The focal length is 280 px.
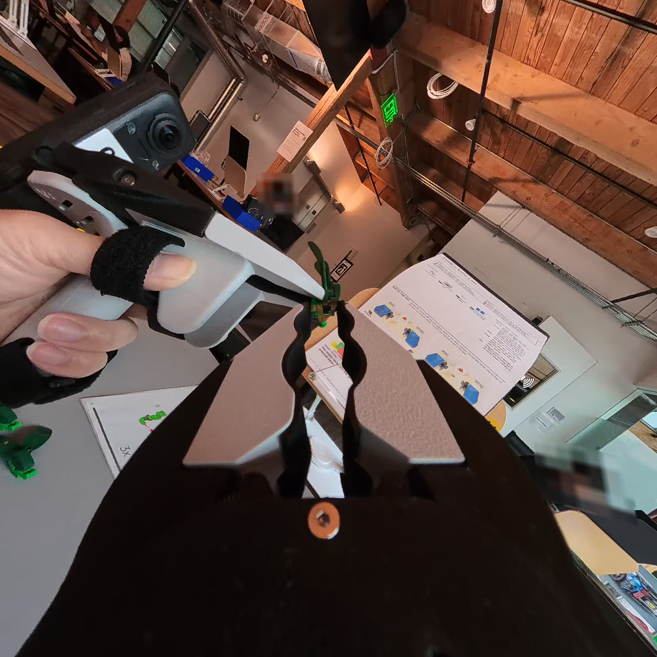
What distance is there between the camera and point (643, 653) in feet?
0.756

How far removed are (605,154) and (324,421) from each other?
10.692ft

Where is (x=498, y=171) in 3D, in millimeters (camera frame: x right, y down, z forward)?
(2268, -2090, 3673)

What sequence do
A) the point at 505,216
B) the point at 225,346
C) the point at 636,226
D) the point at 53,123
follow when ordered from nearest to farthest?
1. the point at 53,123
2. the point at 225,346
3. the point at 636,226
4. the point at 505,216

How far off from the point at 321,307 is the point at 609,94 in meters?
3.633

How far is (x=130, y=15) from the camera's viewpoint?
14.989 feet

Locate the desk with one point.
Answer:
(42, 533)

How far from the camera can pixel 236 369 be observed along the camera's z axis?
0.091 m

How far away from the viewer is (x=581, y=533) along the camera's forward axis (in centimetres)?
135.9

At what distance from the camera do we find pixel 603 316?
11.974 feet

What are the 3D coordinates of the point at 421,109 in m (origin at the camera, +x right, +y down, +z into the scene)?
(1.376, -3.234, 4.068)

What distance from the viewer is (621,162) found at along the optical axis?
2.279m

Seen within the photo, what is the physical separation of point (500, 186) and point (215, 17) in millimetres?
5826

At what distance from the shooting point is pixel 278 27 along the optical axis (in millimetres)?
3870

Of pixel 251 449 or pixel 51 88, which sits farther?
pixel 51 88

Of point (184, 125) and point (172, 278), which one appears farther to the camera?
point (184, 125)

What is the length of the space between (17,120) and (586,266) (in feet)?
20.975

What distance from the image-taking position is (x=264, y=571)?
0.044m
